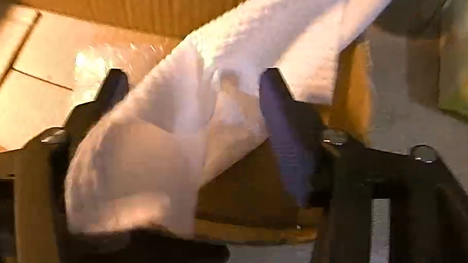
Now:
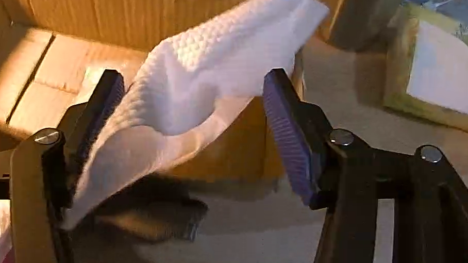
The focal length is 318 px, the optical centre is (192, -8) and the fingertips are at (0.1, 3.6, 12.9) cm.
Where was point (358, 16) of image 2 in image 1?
out of view
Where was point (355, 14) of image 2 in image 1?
out of view
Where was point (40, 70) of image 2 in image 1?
[22, 57]
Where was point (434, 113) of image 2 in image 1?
out of view
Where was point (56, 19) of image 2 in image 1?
out of view
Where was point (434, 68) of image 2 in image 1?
out of view
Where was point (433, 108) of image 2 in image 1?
out of view
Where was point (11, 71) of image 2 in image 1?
out of view
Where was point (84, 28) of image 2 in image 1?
[75, 4]
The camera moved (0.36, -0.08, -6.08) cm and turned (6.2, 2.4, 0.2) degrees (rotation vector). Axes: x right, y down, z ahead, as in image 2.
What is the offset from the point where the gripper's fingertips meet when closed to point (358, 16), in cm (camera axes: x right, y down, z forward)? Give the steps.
Match in image 1: out of view, so can't triangulate
Depth ≈ 24.3 cm
Right of the camera ≈ 14.1 cm
Down from the camera ≈ 2.0 cm
Offset = (right, down, depth) − fingertips = (14.1, 2.0, 24.3) − (0.1, 3.6, 12.9) = (14.0, -1.6, 11.4) cm
Between the fingers? no
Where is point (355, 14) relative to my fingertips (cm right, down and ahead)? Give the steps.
Match in image 1: out of view, so can't triangulate
Depth ≈ 24.3 cm
Right of the camera ≈ 13.8 cm
Down from the camera ≈ 1.9 cm
Offset = (right, down, depth) − fingertips = (13.8, 1.9, 24.3) − (0.1, 3.6, 12.9) = (13.7, -1.7, 11.4) cm
Between the fingers? no
